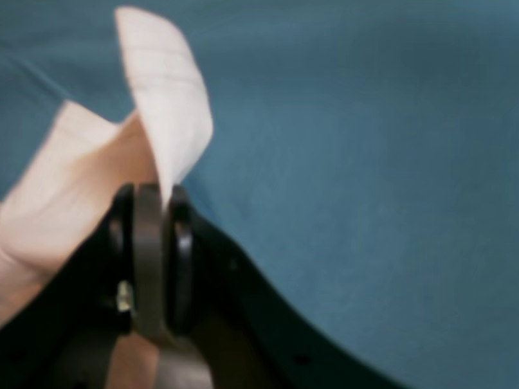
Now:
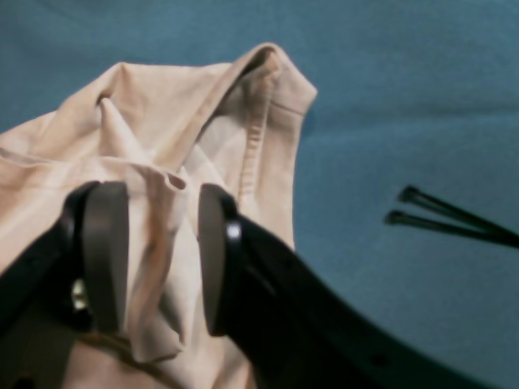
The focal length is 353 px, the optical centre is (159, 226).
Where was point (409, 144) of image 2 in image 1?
out of view
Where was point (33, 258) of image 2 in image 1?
on the gripper
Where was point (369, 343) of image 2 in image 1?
on the gripper
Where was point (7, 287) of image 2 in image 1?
on the gripper
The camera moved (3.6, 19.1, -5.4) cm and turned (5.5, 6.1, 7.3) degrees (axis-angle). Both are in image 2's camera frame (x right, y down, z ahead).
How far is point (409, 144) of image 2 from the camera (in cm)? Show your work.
Match in image 1: out of view, so can't triangulate
Estimated depth ≈ 17.3 cm
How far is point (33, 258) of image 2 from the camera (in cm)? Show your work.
Match in image 1: it moves with the camera, so can't triangulate
Estimated depth ≈ 8.0 cm
